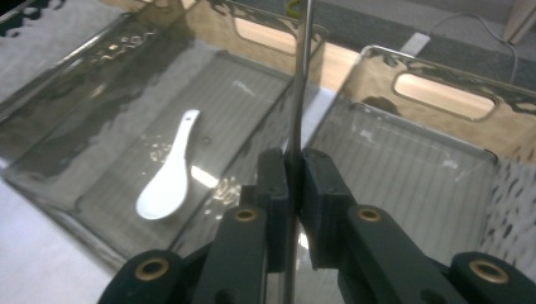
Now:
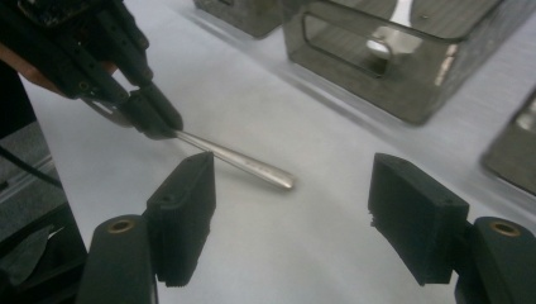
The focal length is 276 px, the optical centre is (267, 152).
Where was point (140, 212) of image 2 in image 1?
out of view
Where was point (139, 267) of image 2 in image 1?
on the gripper
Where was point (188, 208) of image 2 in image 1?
on the gripper
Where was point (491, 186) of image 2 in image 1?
out of view
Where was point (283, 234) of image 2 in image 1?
out of view
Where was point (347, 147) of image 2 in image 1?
out of view
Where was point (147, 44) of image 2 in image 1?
out of view
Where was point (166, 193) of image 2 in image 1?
on the gripper
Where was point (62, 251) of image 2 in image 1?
out of view
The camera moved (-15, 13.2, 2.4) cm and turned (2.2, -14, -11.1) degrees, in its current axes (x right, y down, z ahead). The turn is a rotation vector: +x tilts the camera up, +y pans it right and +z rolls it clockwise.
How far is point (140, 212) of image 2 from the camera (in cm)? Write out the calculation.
Match in image 1: out of view, so can't triangulate
Estimated depth ≈ 21.4 cm
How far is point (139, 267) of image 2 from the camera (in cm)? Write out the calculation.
Match in image 1: it moves with the camera, so can't triangulate
Estimated depth ≈ 5.3 cm
